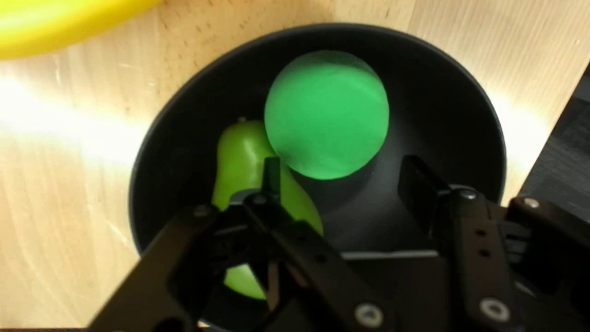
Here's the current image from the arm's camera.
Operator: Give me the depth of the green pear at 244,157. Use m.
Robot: That's 0.167 m.
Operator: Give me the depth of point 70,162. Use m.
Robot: That's 0.192 m.
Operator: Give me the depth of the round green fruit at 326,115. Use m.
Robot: That's 0.148 m.
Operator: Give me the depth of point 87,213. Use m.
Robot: That's 0.209 m.
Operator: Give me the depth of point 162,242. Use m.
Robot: That's 0.096 m.
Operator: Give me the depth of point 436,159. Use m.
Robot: That's 0.188 m.
